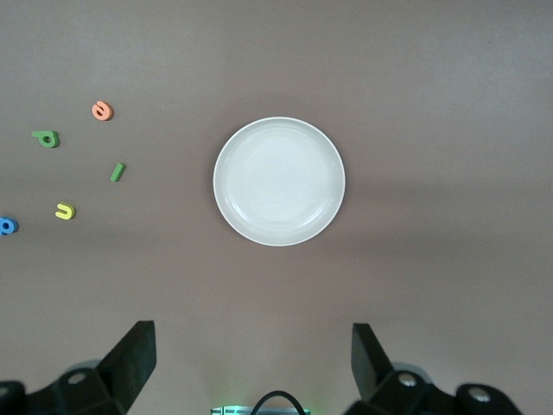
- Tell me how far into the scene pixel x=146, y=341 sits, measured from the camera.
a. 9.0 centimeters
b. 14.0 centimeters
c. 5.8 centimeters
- b.
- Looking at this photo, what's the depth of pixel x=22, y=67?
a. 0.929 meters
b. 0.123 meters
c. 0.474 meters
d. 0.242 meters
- c.
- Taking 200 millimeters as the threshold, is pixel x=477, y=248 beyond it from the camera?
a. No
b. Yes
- b.
